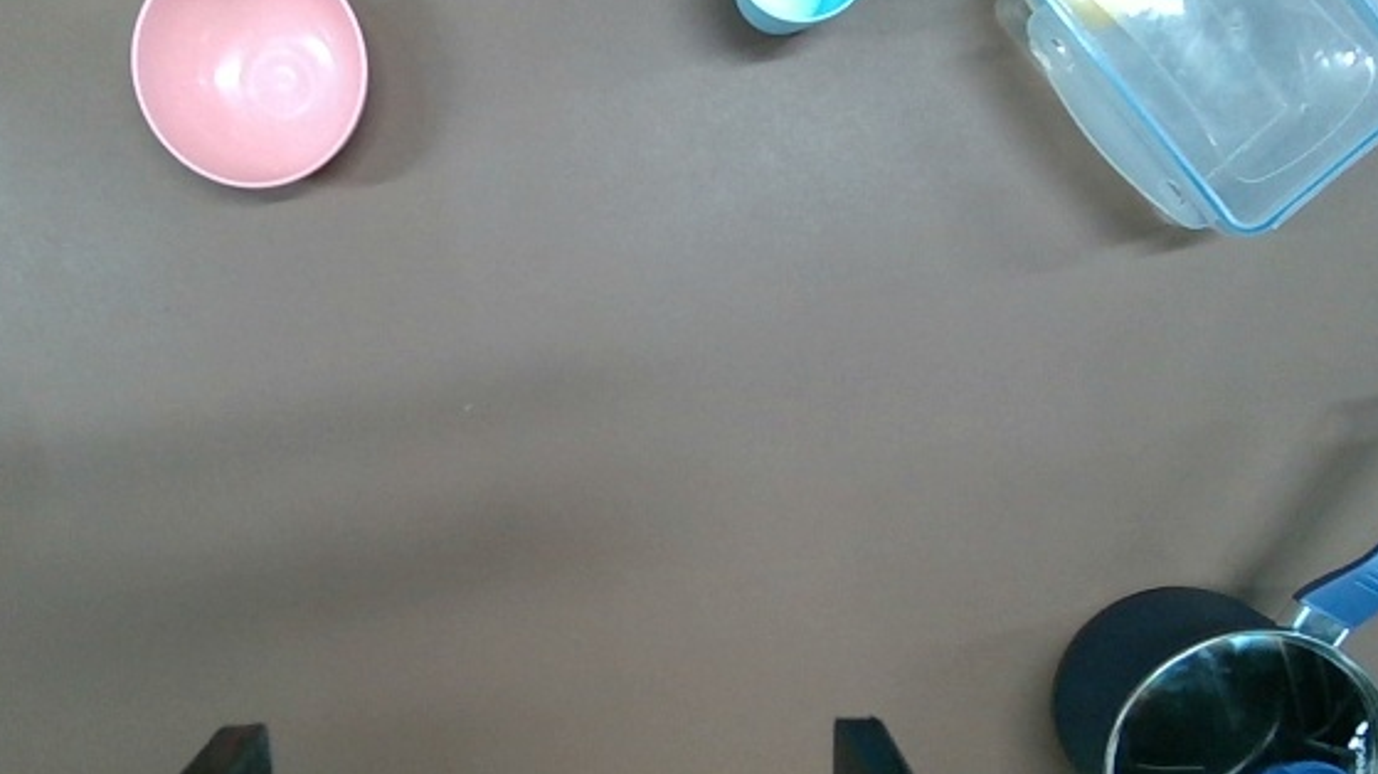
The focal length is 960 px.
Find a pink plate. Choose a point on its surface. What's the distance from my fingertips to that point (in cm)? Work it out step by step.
Where the fingertips would meet: at (557, 733), depth ≈ 16.4 cm
Pink plate: at (250, 50), depth ≈ 57.7 cm
Ahead = object depth − fingertip depth = 57.7 − 16.4 = 41.3 cm
Right of the fingertips ≈ -21.4 cm
Down from the fingertips ≈ -26.4 cm
Straight-line distance = √(ahead² + right² + down²) = √(41.3² + (-21.4)² + (-26.4)²) = 53.5 cm
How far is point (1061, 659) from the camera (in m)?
0.64
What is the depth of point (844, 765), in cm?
14.2
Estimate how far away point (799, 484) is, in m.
0.62
